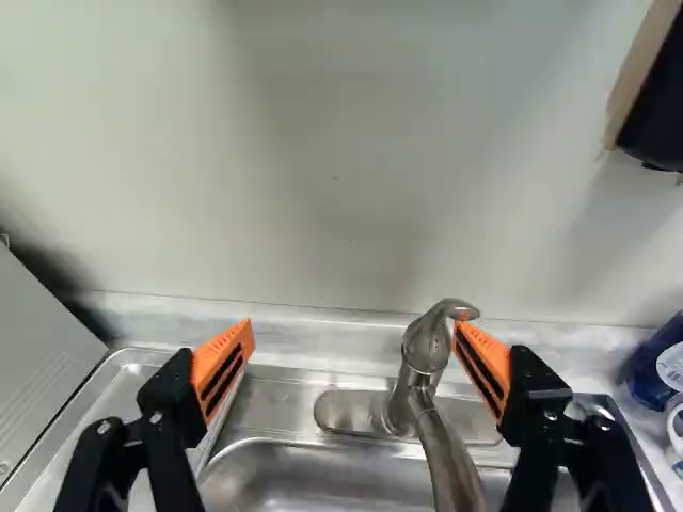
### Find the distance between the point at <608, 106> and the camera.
184 mm.

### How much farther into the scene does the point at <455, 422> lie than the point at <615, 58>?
161 mm.

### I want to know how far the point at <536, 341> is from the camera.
333 mm.

